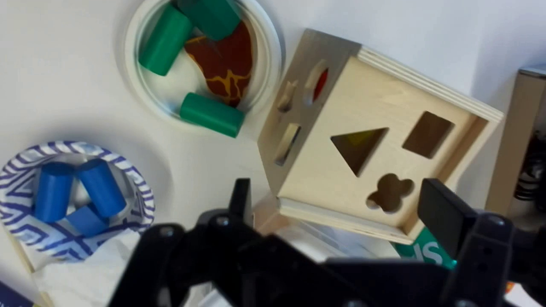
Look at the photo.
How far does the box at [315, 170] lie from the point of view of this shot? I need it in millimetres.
Approx. 252mm.
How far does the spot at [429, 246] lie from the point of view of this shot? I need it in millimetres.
Approx. 398mm.
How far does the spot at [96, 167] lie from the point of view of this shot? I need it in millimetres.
Approx. 322mm.
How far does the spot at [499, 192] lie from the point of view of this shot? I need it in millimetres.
Approx. 463mm.
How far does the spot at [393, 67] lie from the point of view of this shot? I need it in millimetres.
Approx. 213mm.
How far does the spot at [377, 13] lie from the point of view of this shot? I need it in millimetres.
Approx. 331mm.
